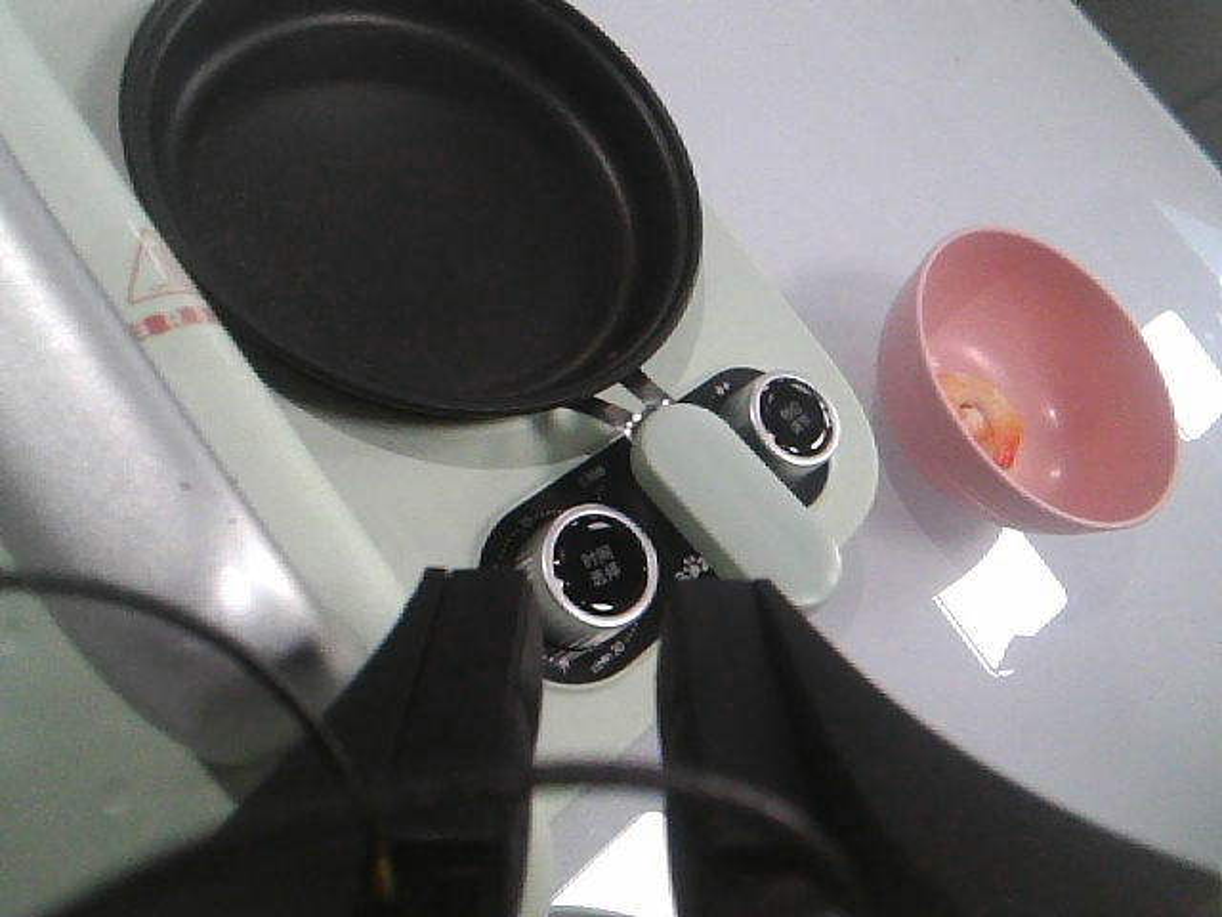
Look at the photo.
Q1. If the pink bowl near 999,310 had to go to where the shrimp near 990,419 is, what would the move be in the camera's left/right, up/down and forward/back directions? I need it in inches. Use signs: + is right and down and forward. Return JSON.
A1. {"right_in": 0, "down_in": 2, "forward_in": 0}

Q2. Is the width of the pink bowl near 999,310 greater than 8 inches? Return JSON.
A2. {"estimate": false}

